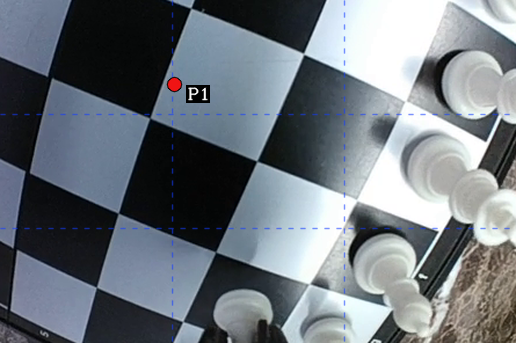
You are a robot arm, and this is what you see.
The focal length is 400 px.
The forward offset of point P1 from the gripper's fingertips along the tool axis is 1.5 inches.
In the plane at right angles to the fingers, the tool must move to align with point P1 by 0.7 inches left and 2.2 inches up.
